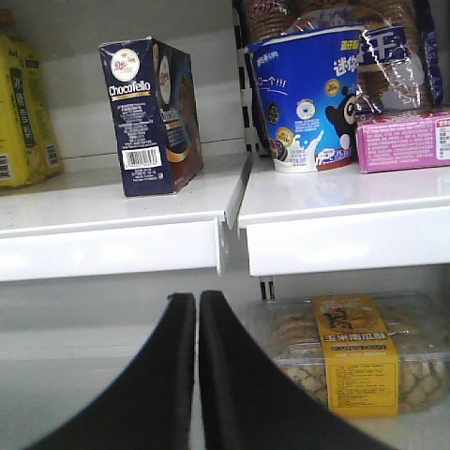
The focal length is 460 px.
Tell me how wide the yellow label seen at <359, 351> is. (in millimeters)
72 mm or so.
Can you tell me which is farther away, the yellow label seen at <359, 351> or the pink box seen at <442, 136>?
The yellow label is further away.
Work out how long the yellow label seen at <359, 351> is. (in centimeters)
It comes to about 15.2 cm.
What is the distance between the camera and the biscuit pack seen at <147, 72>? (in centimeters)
Close to 34.5 cm.
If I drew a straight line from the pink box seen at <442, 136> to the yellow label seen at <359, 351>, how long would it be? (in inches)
That's roughly 10.3 in.
